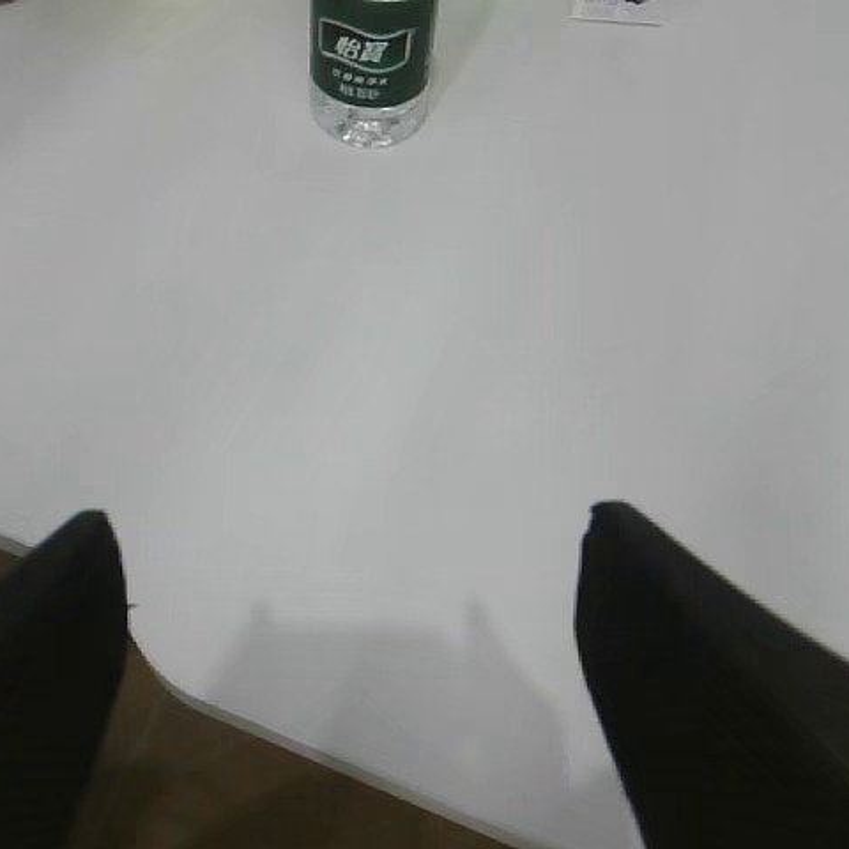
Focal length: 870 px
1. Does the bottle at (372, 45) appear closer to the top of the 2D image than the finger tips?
yes
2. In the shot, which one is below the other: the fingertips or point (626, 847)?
point (626, 847)
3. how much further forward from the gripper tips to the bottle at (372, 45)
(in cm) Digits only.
29.2
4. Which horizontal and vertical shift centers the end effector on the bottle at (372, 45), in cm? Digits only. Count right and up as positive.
1.2, 5.5
